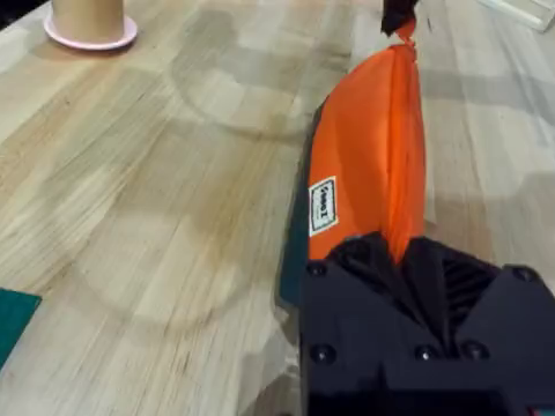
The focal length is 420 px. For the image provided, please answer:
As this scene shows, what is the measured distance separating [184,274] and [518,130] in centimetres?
39.2

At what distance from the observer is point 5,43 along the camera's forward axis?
0.374 metres

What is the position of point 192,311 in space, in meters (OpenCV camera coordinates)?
(-0.048, 0.058, 0.238)

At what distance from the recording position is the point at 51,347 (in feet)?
0.694

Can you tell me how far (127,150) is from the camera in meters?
0.314

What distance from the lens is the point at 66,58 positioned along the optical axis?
37.5cm

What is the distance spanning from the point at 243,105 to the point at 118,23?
0.136 m

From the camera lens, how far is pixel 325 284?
0.129 metres

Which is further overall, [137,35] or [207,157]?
[137,35]

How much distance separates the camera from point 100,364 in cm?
21.0

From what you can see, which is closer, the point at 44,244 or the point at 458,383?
the point at 458,383

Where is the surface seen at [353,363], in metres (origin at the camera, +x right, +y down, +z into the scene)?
(0.019, 0.038, 0.103)

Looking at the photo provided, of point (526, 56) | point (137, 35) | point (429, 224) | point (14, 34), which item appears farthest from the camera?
point (526, 56)

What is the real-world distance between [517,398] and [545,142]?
0.447 meters

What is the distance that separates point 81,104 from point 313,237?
224 millimetres

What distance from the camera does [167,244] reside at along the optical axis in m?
0.265

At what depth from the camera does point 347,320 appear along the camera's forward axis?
115mm

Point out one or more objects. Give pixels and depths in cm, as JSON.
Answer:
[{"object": "pink disc", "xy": [97, 44], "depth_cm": 38.3}]
